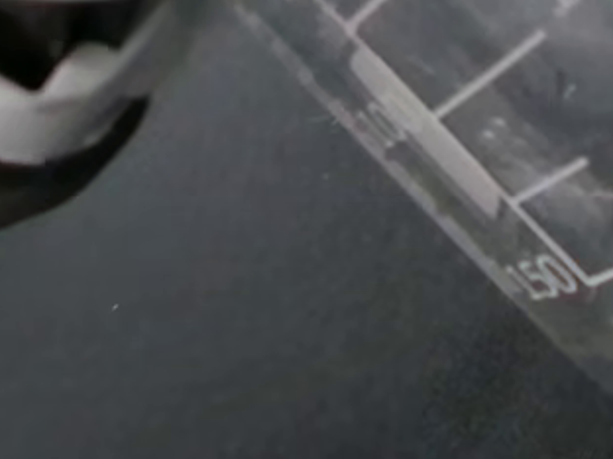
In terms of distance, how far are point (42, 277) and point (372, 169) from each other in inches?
5.41

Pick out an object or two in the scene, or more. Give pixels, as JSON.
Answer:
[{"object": "held beaker", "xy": [612, 114]}]

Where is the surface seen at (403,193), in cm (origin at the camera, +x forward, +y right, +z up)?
(22.8, 1.8, 0.7)

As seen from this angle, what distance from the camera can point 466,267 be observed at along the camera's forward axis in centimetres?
19.2

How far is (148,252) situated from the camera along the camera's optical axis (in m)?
0.301

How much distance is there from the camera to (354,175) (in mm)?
250

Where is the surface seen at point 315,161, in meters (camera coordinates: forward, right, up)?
(0.270, 0.002, 0.015)

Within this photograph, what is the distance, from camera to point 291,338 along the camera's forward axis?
216mm

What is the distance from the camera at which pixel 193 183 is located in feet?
1.035

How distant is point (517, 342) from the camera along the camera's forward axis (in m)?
0.169

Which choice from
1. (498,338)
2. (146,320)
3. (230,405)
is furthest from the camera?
(146,320)

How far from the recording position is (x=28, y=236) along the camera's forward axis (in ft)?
1.283

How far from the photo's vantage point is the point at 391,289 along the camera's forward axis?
0.669ft

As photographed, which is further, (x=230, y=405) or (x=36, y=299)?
(x=36, y=299)

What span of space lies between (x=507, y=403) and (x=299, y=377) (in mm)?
51

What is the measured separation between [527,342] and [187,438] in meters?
0.074

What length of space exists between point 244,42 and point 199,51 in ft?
0.107

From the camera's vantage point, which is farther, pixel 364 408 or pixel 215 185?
pixel 215 185
